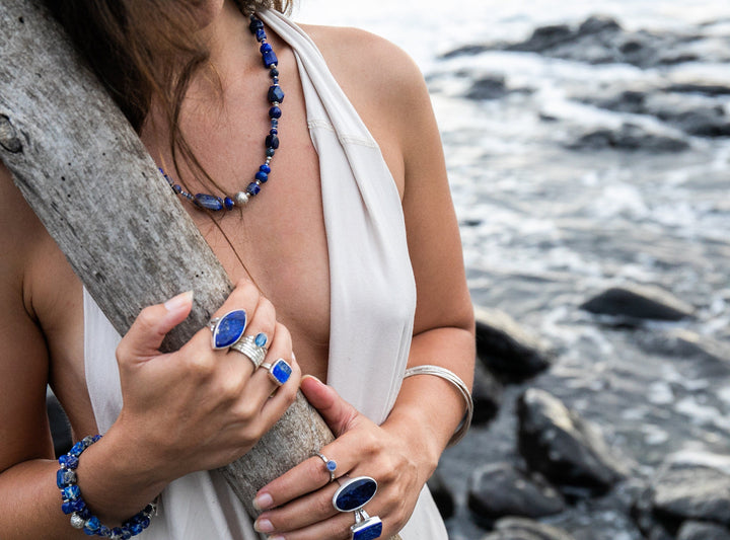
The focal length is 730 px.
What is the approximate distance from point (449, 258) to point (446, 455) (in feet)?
10.9

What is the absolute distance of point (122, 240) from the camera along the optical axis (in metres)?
1.12

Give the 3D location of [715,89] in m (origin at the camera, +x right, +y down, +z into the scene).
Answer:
(5.83, -3.00, 12.16)

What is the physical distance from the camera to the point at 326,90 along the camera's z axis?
1688mm

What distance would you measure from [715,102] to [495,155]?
13.5 feet

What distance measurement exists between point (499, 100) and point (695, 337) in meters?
8.00

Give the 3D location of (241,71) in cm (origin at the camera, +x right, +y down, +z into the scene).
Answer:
(-28, -46, 169)

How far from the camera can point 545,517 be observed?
14.4ft

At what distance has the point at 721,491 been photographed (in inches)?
163

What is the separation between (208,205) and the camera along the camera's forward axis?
150 centimetres

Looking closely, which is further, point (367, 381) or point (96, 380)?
point (367, 381)

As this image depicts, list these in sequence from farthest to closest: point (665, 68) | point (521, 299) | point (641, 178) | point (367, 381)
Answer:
point (665, 68), point (641, 178), point (521, 299), point (367, 381)

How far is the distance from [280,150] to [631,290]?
17.7 feet

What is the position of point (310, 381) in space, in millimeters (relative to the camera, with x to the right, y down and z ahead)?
(-102, 211, 1380)

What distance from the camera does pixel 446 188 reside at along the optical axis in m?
1.92

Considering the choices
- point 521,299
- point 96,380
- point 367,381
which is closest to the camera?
point 96,380

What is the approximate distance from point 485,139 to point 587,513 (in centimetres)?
752

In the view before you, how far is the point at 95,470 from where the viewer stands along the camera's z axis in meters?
1.26

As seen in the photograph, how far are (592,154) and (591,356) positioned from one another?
197 inches

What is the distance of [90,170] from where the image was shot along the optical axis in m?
1.10

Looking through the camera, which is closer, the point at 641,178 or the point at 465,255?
the point at 465,255

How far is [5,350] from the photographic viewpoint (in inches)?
53.3

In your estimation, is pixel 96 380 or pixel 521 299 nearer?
pixel 96 380
